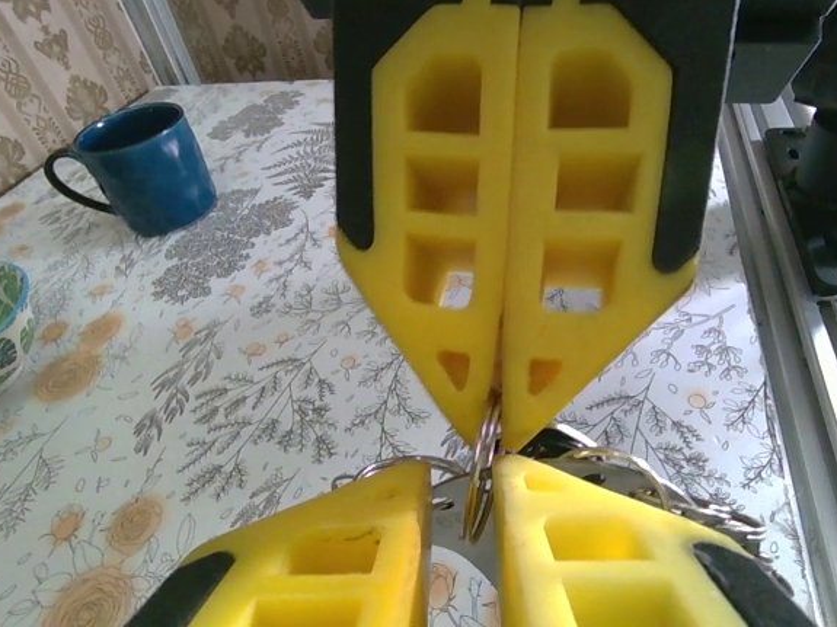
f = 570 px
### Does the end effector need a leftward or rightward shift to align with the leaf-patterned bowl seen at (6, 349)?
Left

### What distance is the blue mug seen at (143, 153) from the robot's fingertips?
43.9 centimeters

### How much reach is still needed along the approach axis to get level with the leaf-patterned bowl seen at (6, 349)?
22.2 centimeters

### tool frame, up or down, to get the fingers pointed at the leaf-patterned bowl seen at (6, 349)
Down

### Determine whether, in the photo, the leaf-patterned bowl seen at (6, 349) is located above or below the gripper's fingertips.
Above

